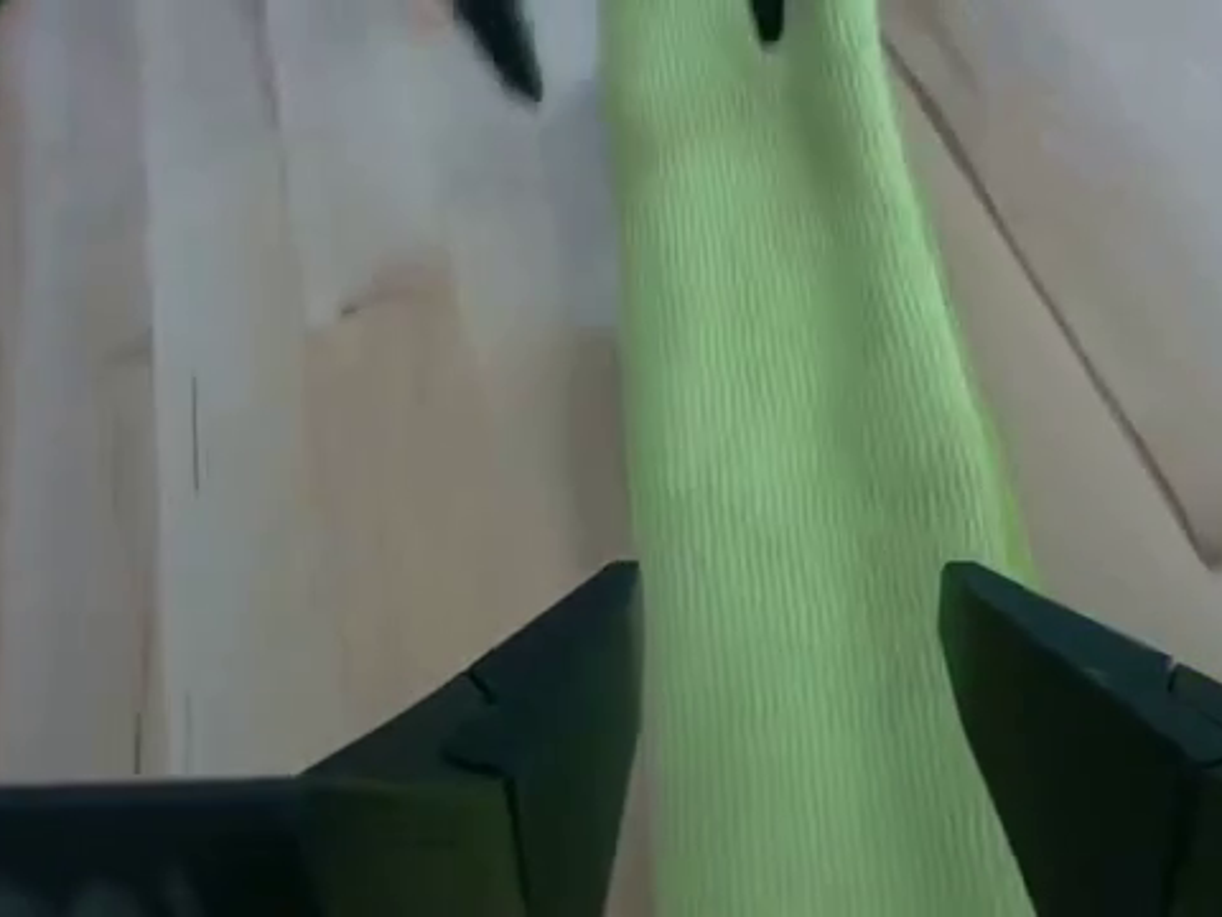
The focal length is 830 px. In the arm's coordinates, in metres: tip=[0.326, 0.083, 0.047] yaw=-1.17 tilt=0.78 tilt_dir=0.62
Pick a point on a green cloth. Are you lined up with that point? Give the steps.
Green cloth: pixel (808, 434)
Going straight down, the gripper lands at: (843, 645)
Offset right in the picture ≈ -0.004 m
Offset up in the picture ≈ 0.041 m
Picture right, in the arm's axes = (cos(yaw), sin(yaw)) = (cos(-1.17), sin(-1.17)) = (0.390, -0.921)
Picture up, in the arm's axes = (-sin(yaw), cos(yaw)) = (0.921, 0.390)
Move = offset right × picture right + offset up × picture up = -0.004 × (0.390, -0.921) + 0.041 × (0.921, 0.390) = (0.036, 0.020) m
Goal = tip + move = (0.326, 0.083) + (0.036, 0.020) = (0.362, 0.103) m
Distance to move = √(0.036² + 0.020²) = 0.041 m
Lined up (within 0.02 m)? 0.041 ≥ 0.02, so no
